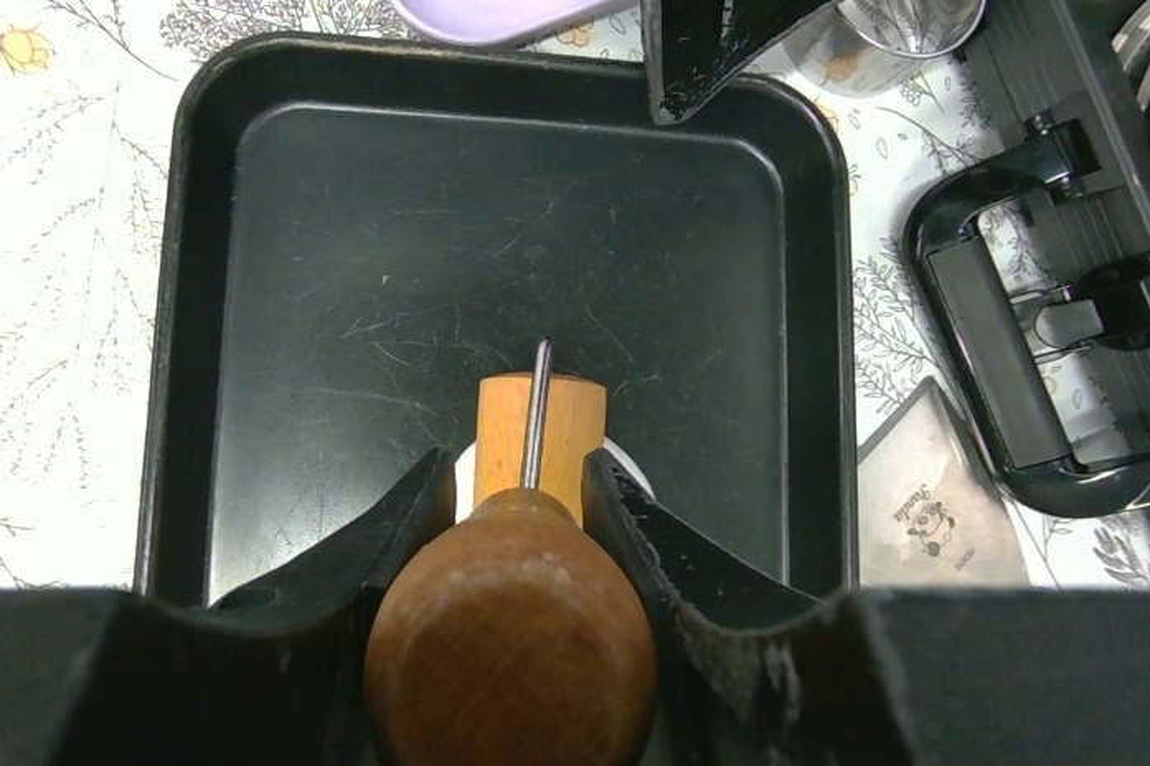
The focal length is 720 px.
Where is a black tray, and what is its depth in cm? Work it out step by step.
Position in the image: (439, 205)
Endpoints: (157, 320), (848, 320)
Apparent size = 848 - 157 = 691 px
Real size ≈ 24.0 cm
Depth = focal length × real size / apparent size = 720 × 24.0 / 691 = 25.0 cm
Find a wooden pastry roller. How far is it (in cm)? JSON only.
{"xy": [512, 649], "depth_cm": 7.1}
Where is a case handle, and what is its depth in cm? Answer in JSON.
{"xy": [1071, 489], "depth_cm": 26.1}
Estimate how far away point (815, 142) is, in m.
0.268
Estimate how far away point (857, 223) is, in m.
0.290
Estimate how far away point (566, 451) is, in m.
0.203
